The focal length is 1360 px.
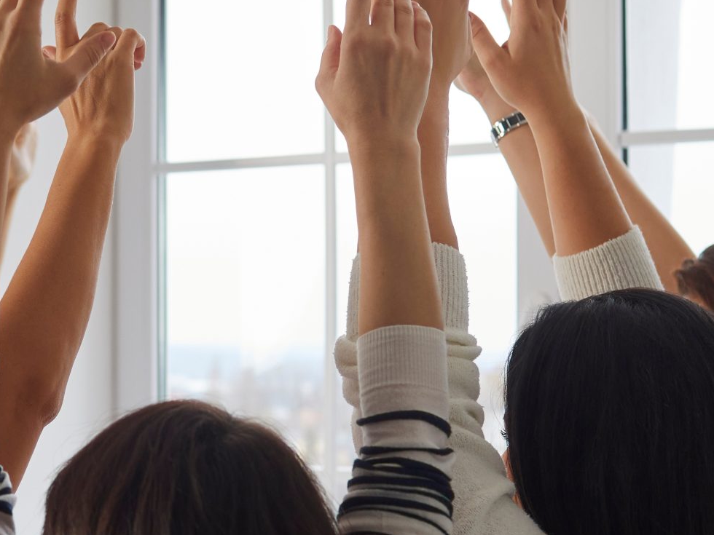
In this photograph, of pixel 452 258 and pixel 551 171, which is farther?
pixel 551 171

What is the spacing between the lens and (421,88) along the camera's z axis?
999 millimetres

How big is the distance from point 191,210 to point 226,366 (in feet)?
0.92

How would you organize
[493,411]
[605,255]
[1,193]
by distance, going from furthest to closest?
1. [493,411]
2. [605,255]
3. [1,193]

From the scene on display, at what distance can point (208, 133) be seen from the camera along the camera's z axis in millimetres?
2364

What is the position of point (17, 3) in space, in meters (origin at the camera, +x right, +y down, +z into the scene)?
(-0.25, -0.20, 1.00)

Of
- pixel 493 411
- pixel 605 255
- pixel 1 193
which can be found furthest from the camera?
pixel 493 411

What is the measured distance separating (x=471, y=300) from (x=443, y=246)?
1168 mm

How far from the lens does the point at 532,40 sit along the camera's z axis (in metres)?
1.32

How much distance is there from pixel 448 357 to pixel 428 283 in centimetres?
10

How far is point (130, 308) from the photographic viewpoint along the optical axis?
2362mm

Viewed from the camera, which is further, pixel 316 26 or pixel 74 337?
pixel 316 26

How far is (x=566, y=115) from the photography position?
129 cm

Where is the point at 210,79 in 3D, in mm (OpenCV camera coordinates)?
(-255, -328, 2365)

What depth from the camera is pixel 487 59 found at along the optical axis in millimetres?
1322

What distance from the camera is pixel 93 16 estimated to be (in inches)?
92.8

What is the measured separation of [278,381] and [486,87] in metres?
0.98

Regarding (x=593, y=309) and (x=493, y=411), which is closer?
(x=593, y=309)

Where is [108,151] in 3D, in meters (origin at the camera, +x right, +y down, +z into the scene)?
(-0.20, -0.09, 1.10)

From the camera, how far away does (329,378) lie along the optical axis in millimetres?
2261

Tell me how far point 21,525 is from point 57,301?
4.01 feet

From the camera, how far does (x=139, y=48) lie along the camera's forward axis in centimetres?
118

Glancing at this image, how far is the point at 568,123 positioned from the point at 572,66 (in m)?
0.84
